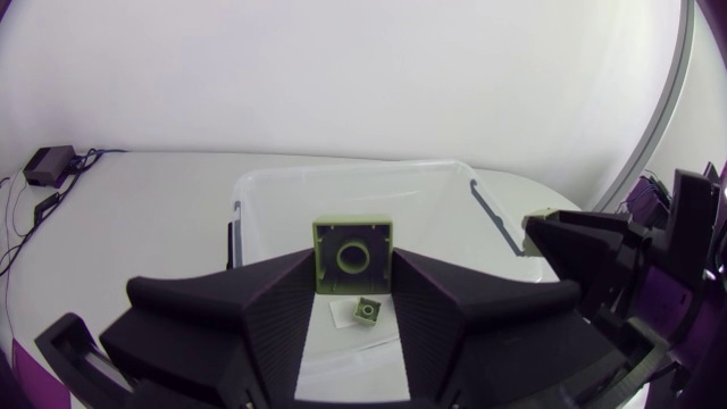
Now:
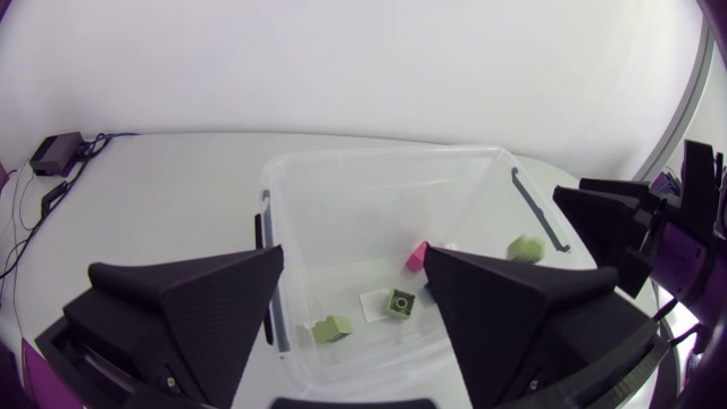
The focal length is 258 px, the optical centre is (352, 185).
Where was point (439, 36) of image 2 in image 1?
[407, 58]
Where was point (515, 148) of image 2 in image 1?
[485, 161]
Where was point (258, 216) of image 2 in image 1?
[230, 224]
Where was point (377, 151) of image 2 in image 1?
[337, 167]
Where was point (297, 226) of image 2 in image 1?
[267, 236]
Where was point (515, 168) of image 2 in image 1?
[473, 180]
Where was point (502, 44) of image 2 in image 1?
[470, 63]
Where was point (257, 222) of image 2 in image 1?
[229, 229]
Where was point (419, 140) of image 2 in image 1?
[391, 157]
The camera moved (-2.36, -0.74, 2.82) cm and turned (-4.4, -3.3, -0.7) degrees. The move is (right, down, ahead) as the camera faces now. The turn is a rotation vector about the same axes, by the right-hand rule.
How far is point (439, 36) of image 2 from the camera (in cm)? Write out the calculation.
Same point in image 1: (407, 58)
Lens distortion: too large to triangulate
Depth by eye ≈ 39.4 cm
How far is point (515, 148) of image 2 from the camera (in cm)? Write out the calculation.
Same point in image 1: (485, 161)
Lens distortion: too large to triangulate
Depth by eye ≈ 61.1 cm
